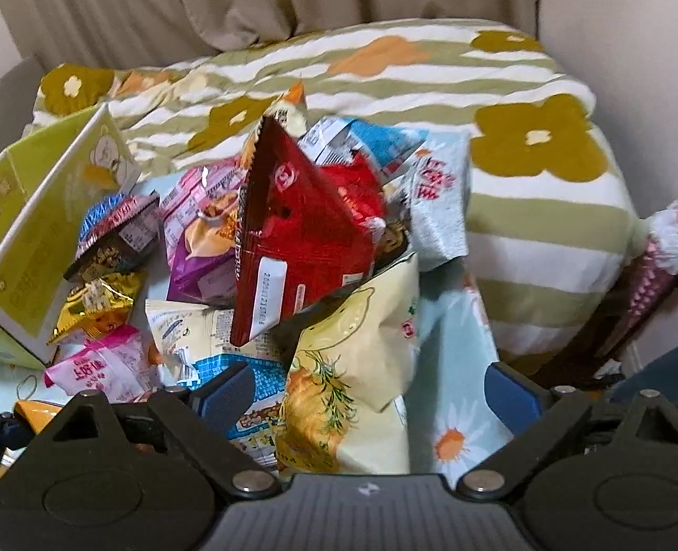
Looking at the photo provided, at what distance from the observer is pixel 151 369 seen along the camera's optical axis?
290mm

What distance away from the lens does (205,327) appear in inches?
9.51

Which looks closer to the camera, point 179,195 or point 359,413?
point 359,413

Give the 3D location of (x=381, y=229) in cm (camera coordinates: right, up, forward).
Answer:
(2.5, 2.7, 22.5)

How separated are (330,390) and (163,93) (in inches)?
48.73

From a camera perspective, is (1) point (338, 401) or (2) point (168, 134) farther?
(2) point (168, 134)

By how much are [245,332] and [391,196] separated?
0.428 ft

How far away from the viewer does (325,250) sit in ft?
0.662

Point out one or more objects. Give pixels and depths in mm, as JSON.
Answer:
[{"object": "pale-yellow lemon-print bag", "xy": [356, 366], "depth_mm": 180}]

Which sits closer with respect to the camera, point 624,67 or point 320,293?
point 320,293

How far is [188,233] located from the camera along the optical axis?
0.271 metres

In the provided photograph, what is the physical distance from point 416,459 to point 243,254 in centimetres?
14.4

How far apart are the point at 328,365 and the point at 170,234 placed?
0.716 feet

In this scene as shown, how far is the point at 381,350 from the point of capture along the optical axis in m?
0.182

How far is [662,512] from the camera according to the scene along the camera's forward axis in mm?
35

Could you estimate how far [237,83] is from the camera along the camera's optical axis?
1.071 m

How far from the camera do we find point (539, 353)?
2.080ft

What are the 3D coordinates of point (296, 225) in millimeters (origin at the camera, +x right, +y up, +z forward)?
(-21, 25, 194)
